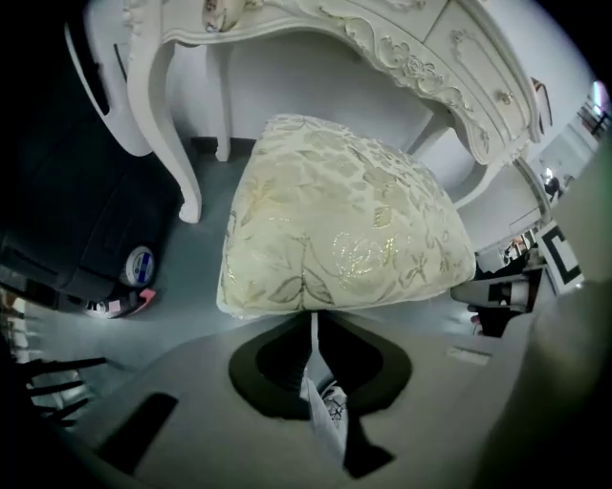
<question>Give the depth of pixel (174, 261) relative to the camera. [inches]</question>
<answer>Depth: 16.7in.</answer>
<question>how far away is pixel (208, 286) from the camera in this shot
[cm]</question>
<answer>Roughly 43.7cm from the viewpoint.</answer>
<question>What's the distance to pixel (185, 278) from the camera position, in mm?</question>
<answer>Around 419mm.</answer>
